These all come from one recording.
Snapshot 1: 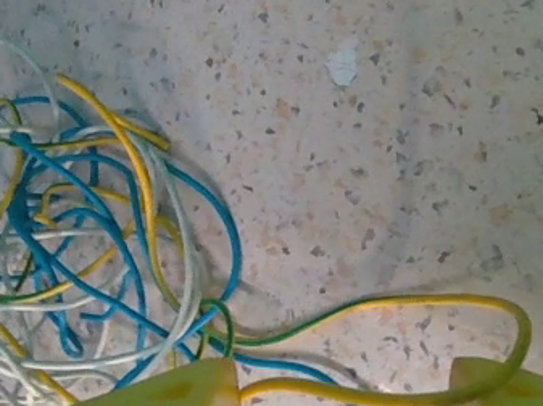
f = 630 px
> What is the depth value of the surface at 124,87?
roughly 18.0 cm
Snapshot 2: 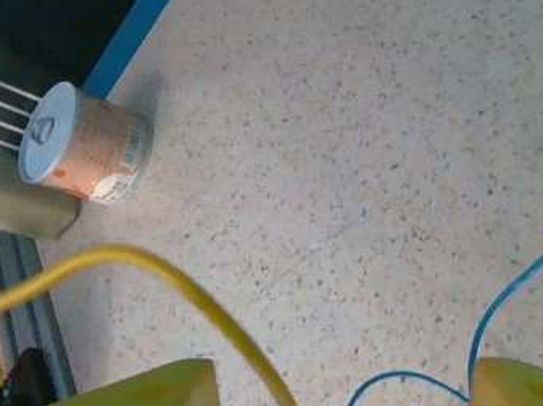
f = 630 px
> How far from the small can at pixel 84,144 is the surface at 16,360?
roughly 18.7 cm
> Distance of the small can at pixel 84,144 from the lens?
roughly 43.6 cm
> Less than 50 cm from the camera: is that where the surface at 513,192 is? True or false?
true
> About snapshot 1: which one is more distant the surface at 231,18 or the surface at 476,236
the surface at 231,18
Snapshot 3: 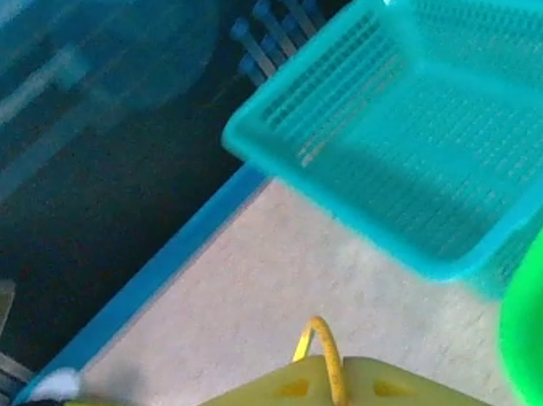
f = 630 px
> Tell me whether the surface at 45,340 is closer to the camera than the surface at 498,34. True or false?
false
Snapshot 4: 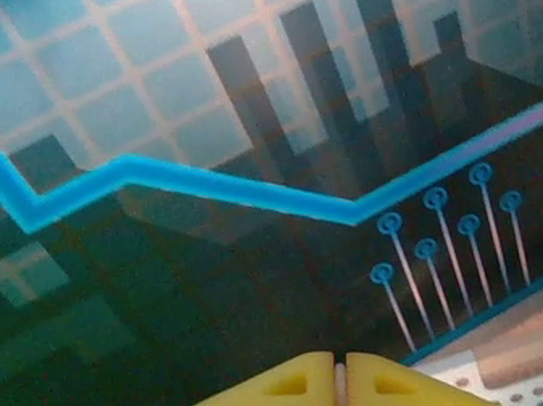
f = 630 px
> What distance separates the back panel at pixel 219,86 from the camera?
roughly 34.1 cm
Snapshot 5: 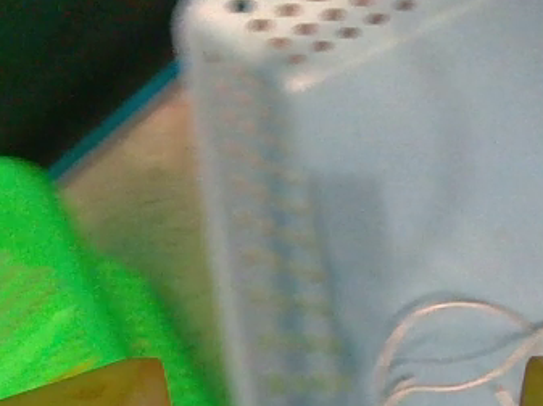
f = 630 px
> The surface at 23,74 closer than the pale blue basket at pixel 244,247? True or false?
false
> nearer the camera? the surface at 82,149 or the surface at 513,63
the surface at 513,63
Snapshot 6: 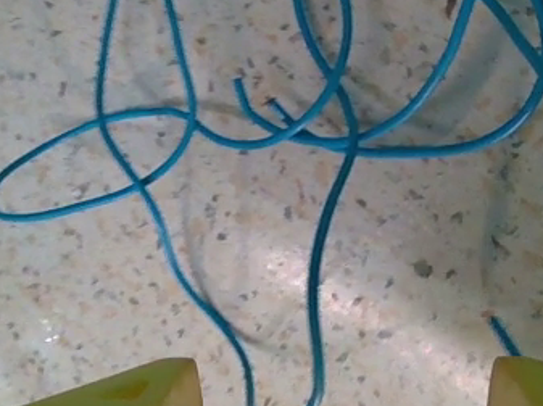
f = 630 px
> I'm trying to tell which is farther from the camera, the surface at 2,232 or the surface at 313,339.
the surface at 2,232
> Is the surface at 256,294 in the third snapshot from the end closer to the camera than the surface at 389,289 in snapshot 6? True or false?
false
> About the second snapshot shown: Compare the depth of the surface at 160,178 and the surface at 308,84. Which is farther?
the surface at 160,178
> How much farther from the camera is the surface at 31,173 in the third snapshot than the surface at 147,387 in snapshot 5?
58.8 cm
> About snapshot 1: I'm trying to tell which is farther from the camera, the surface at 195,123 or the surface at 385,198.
the surface at 195,123
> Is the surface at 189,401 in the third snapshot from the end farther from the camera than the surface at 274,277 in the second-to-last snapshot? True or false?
true
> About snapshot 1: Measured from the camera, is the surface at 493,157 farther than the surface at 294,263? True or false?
false
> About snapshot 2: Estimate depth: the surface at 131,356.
roughly 41.0 cm
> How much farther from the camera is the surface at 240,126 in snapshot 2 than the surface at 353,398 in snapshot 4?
32.2 cm
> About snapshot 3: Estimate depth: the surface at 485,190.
roughly 53.8 cm
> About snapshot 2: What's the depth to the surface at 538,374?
roughly 8.2 cm
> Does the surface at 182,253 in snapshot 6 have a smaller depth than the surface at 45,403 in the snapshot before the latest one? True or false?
false
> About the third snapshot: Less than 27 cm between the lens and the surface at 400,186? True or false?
false
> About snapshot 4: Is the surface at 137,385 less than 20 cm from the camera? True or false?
false
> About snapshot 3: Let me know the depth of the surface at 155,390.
roughly 61.9 cm
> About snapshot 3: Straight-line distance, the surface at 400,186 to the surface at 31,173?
roughly 38.0 cm
